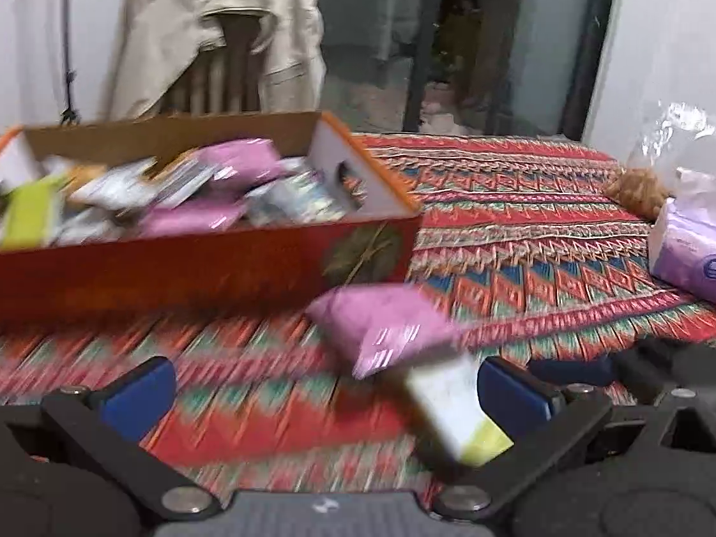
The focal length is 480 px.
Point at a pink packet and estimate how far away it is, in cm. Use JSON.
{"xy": [195, 211], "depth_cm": 35.5}
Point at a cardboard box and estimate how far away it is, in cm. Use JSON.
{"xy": [241, 269], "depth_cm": 28.7}
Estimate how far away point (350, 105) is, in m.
2.352
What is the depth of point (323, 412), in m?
0.248
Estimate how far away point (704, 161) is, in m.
0.457
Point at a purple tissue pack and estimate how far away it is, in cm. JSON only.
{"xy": [706, 237], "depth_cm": 36.7}
